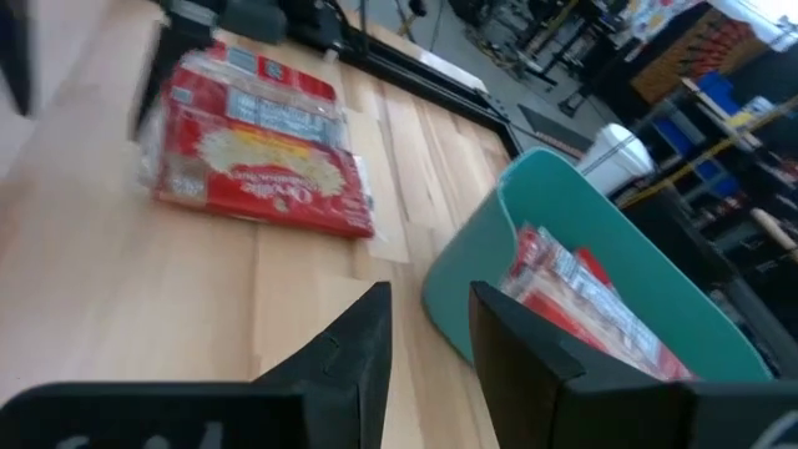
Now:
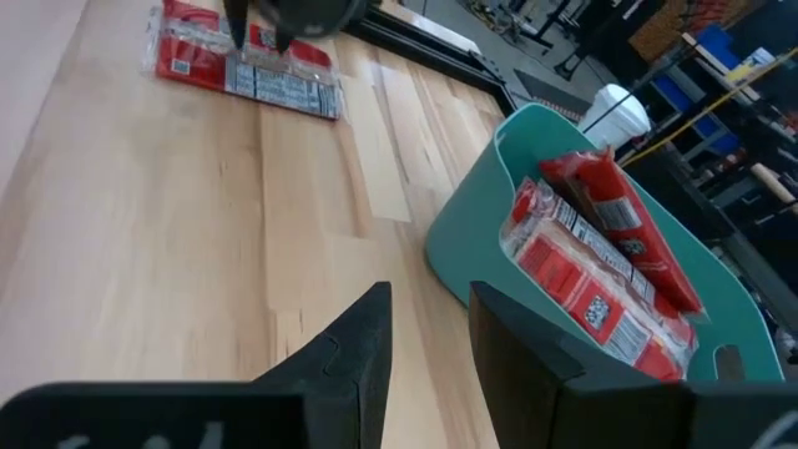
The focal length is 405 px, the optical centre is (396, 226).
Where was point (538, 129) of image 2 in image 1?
[542, 174]
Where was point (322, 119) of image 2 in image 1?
[323, 152]
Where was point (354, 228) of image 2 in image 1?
[350, 269]
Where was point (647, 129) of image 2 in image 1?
[648, 169]
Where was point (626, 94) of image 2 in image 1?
[628, 134]
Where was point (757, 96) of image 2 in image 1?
[757, 143]
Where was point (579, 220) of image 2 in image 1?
[579, 271]
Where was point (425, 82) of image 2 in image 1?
[430, 118]
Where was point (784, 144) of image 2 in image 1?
[784, 190]
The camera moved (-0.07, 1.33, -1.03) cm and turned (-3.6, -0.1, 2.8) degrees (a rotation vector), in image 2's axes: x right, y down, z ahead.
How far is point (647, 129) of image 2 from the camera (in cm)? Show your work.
Same point in image 1: (648, 169)
Lens distortion: small
Corrected for the turn = (648, 169) rotated by (3.6, 0.1, -2.8) degrees = (648, 130)
Shift in x = 648 − 647 = 1 px, too small to triangulate
Estimated depth ≈ 232.3 cm
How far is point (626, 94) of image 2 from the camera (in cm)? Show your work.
Same point in image 1: (628, 134)
Lens distortion: small
Corrected for the turn = (628, 134) rotated by (3.6, 0.1, -2.8) degrees = (628, 95)
Shift in x = 628 − 626 = 2 px, too small to triangulate
Estimated depth ≈ 238.8 cm
